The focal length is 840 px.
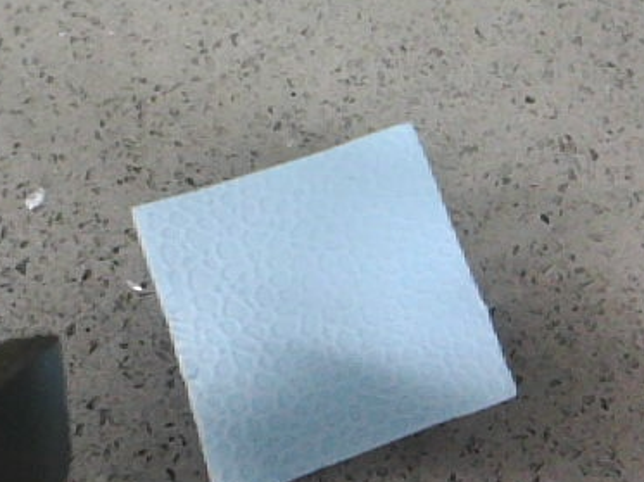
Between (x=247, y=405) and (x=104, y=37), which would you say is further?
(x=104, y=37)

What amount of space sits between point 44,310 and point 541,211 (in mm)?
135

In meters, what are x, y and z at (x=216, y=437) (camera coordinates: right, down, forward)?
(-0.019, 0.035, 0.157)

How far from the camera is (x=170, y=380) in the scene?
0.218m

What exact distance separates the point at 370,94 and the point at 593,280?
8.2cm

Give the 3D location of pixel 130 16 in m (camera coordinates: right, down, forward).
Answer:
(-0.054, -0.063, 0.238)

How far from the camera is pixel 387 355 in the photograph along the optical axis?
0.163 m

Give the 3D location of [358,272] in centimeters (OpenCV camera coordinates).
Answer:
(0.7, 0.6, 16.6)

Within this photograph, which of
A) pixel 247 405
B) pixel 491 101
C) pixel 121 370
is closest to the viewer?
pixel 247 405

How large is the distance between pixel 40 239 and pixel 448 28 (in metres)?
0.129

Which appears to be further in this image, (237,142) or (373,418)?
(237,142)

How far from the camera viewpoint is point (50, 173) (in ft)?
0.742

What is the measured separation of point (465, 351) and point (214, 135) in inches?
4.02

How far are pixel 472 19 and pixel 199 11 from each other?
0.080 meters

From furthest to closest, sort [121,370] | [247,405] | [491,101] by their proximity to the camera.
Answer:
[491,101] → [121,370] → [247,405]

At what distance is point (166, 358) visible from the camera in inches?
8.61

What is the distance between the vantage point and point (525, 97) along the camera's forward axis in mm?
245

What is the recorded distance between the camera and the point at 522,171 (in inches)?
9.42

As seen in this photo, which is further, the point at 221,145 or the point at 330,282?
the point at 221,145

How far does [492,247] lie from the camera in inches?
9.20

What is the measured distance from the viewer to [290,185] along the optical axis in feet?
0.554

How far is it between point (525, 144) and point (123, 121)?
0.372ft

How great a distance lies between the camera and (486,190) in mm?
237
